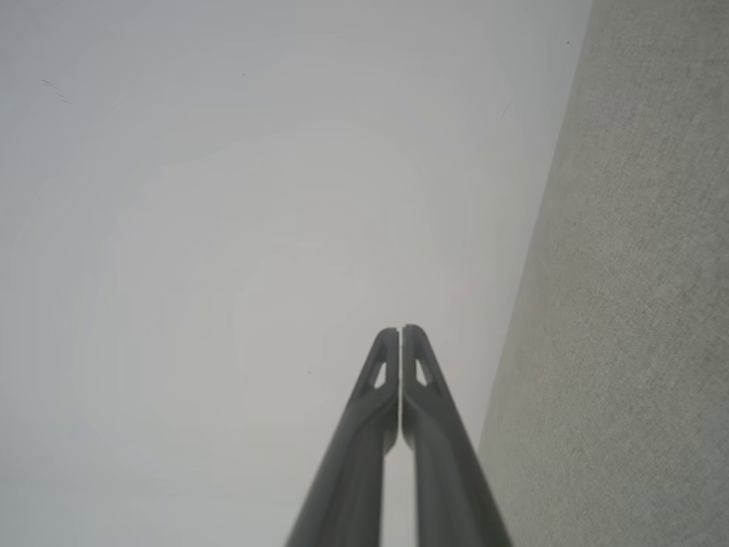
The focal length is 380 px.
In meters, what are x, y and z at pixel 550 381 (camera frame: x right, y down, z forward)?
(0.157, 0.091, 0.305)

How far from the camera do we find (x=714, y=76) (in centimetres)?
15.1

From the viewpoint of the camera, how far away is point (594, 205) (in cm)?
25.1

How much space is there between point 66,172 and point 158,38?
20.6 centimetres

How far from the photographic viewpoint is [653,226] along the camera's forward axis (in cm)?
18.8

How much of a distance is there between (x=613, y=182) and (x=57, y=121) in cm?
57.8

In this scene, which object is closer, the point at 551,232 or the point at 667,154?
the point at 667,154

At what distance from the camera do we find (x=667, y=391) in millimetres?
172

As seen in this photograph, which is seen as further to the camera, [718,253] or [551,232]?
[551,232]

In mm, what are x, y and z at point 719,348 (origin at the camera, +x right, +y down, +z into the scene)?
(151, 32, 144)

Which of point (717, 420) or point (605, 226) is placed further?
point (605, 226)

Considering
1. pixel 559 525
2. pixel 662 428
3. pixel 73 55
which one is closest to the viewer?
pixel 662 428

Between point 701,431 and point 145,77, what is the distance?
56.0 cm

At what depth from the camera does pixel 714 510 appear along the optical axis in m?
0.14

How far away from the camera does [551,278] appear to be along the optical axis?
1.040 feet

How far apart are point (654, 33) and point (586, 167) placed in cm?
9.4

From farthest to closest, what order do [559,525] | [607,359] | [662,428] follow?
[559,525]
[607,359]
[662,428]

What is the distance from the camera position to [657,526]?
0.574 ft

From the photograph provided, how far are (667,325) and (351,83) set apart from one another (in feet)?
1.32

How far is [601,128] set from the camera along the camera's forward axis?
251 millimetres

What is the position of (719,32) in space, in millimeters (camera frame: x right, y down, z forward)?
(160, -109, 149)

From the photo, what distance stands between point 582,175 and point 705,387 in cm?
17.7

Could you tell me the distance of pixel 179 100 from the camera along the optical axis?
1.428 ft
